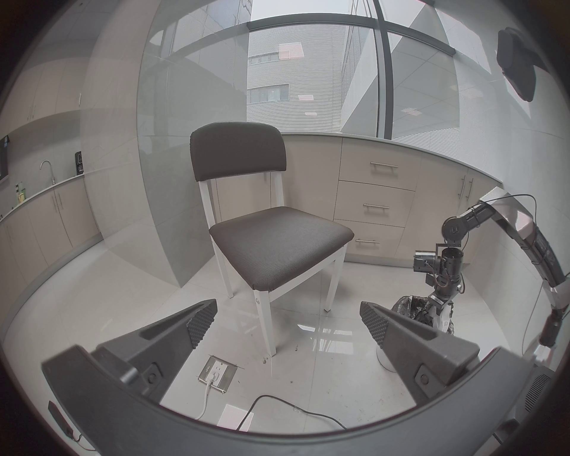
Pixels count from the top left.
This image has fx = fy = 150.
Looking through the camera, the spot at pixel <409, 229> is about 78.2 centimetres away.
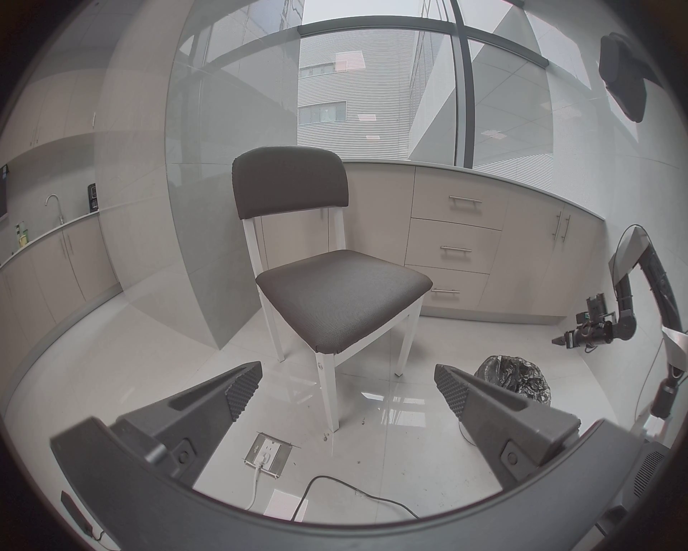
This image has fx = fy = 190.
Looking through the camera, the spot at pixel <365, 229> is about 84.3 centimetres away.
